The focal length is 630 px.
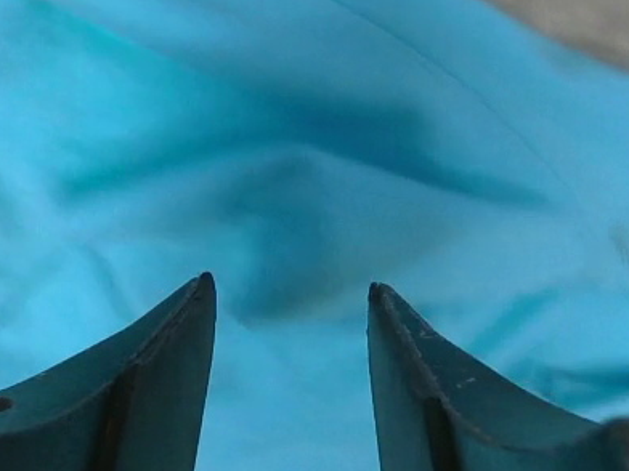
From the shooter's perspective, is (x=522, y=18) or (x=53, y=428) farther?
(x=522, y=18)

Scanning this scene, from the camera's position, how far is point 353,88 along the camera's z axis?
0.181 metres

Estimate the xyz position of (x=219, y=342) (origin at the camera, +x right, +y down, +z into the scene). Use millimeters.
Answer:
(-32, 36, 212)

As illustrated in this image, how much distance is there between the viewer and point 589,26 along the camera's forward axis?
0.195 meters

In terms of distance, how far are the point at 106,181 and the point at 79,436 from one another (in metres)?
0.127

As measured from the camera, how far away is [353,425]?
0.236 m

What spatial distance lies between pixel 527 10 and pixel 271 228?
10.3 centimetres

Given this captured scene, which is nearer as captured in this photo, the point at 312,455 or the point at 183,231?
the point at 183,231

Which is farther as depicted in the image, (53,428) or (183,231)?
(183,231)

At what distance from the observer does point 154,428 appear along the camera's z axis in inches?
3.83

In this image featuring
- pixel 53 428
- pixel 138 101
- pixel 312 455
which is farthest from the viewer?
pixel 312 455

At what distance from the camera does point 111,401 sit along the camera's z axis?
0.080 metres

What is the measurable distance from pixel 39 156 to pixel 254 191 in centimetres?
6.2

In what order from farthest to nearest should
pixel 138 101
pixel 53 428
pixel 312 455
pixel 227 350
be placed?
pixel 312 455 → pixel 227 350 → pixel 138 101 → pixel 53 428

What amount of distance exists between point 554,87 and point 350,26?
0.218 feet

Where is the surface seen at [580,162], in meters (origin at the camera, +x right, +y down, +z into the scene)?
(0.086, -0.024, 0.201)

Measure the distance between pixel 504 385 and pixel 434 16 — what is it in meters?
0.123

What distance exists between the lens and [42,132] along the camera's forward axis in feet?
0.577

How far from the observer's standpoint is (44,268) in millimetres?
193

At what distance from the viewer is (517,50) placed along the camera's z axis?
0.606 feet

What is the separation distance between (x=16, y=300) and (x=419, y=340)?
0.468 ft

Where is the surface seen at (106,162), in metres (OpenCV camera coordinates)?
(-0.060, -0.021, 0.182)

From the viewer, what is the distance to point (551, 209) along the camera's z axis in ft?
0.674
